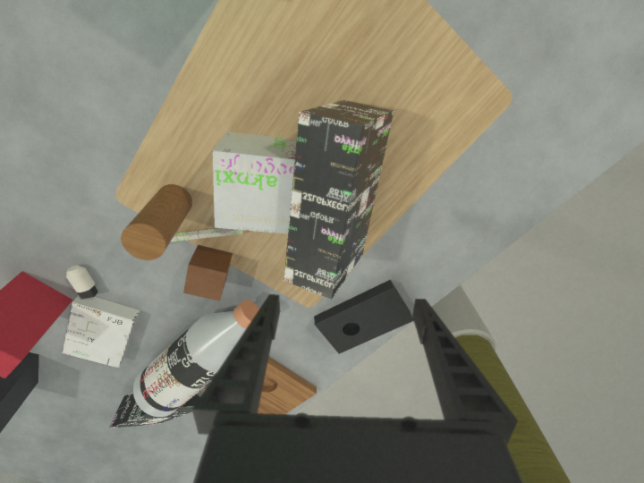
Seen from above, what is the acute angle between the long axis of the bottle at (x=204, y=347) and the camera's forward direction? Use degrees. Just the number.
50
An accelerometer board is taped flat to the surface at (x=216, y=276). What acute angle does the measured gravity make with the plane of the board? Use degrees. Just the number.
90
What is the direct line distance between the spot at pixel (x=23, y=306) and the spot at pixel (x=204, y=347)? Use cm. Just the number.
19
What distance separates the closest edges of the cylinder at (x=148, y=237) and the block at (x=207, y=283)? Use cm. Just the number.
4
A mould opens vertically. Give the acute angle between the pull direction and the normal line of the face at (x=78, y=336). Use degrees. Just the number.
0
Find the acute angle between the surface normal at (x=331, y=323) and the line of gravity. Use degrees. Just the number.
1
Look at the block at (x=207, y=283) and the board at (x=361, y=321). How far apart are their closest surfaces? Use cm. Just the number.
12
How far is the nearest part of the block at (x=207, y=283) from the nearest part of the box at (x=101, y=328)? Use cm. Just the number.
9
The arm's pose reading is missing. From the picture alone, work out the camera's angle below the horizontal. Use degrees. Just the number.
59
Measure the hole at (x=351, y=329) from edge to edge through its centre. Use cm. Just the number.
2
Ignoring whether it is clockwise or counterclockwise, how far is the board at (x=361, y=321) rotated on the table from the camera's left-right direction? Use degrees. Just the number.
31
